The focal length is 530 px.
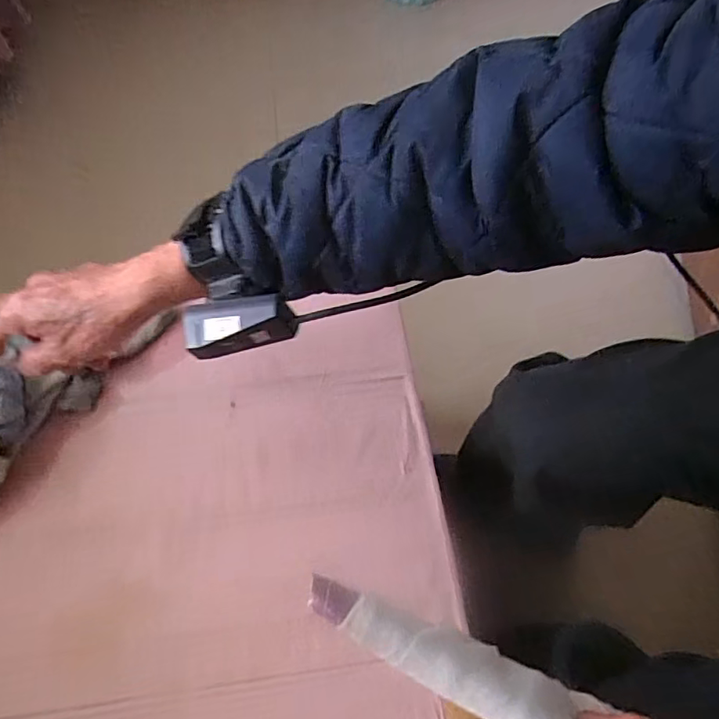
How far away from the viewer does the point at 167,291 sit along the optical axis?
0.349 meters

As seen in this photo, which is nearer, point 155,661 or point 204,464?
point 155,661

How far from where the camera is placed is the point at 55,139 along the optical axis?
5.428ft

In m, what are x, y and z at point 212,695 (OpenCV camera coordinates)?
(-0.115, 0.265, 0.415)

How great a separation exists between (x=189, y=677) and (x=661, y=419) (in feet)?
1.439

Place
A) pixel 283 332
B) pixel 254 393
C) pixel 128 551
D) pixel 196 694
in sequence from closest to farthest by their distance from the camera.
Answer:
pixel 283 332 < pixel 196 694 < pixel 128 551 < pixel 254 393

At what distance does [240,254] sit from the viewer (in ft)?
1.028

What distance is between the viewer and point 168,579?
0.446 metres

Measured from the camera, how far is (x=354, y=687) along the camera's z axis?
0.415m

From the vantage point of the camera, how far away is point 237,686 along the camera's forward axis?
416mm

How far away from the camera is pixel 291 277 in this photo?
0.322 meters

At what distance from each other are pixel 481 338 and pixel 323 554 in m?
0.605

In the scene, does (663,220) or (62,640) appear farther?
(62,640)

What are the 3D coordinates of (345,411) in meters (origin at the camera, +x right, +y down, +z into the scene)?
(-0.014, 0.052, 0.527)

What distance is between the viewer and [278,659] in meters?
0.421

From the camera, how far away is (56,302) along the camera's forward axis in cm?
35.8

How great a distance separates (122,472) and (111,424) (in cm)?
5.3

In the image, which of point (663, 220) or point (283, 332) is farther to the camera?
point (283, 332)

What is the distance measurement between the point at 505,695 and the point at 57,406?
1.520 feet

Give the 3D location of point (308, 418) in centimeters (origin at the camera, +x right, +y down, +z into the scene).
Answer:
(-5.1, 5.9, 52.6)

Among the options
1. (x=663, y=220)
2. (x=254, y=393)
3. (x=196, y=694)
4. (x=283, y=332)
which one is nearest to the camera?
(x=663, y=220)

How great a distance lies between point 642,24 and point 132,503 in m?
0.502

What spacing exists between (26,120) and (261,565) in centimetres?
155.6
